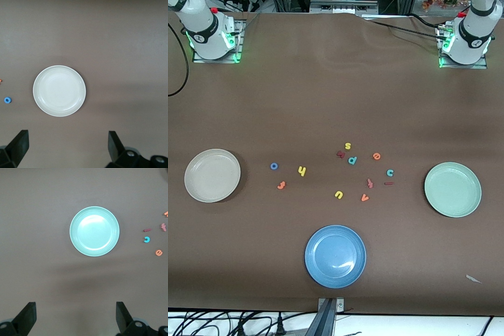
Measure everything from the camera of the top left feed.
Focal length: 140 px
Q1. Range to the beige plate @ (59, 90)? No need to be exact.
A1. 0.53 metres

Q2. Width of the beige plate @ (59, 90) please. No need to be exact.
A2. 0.20 metres

